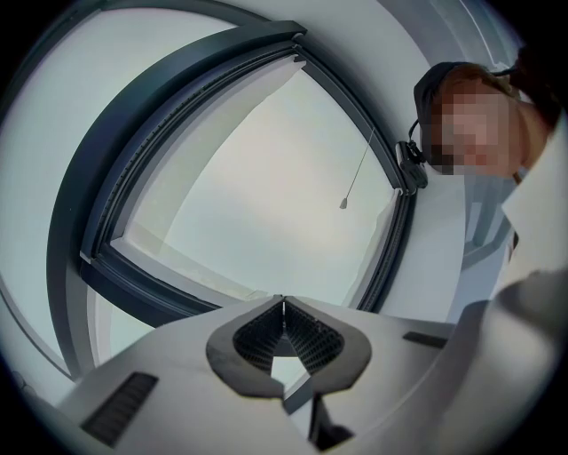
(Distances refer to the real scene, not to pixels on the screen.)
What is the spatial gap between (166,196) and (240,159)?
0.178 meters

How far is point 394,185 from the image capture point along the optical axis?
1.748 feet

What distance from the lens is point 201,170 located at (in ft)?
0.796

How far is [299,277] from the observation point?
0.370 m

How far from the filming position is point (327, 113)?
35.5 cm

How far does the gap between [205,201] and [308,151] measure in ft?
0.970

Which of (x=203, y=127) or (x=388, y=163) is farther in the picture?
(x=388, y=163)

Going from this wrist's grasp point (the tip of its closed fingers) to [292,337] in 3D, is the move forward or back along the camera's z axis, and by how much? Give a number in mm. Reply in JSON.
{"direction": "back", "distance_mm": 19}

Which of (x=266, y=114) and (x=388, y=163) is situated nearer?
(x=266, y=114)

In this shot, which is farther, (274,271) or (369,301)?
(369,301)

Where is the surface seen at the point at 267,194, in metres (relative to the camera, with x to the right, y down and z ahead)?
(-0.034, -0.083, 0.308)

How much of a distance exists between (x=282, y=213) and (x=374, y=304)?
52.7 centimetres

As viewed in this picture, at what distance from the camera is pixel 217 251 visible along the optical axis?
276mm

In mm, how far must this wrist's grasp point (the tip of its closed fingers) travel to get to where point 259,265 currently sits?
219

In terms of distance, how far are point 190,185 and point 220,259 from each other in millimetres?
171

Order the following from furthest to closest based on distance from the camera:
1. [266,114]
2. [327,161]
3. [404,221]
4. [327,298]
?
[404,221] → [327,298] → [327,161] → [266,114]

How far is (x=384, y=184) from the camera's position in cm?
52.4

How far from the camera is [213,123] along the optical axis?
23.6 centimetres

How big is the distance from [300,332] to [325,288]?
0.386 meters

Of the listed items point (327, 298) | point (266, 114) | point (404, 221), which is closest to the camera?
point (266, 114)

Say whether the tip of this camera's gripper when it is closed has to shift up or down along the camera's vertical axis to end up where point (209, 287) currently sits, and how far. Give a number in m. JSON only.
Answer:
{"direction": "down", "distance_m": 0.081}

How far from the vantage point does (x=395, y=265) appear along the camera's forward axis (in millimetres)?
468

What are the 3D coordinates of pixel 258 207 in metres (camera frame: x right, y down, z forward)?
(-0.053, -0.050, 0.303)

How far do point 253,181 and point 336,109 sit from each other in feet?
1.406

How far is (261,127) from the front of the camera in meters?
0.282

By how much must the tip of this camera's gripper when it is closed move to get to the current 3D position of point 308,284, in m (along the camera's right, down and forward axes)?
(0.073, 0.116, 0.276)

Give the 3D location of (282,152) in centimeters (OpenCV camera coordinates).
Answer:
(0.2, -19.5, 31.1)
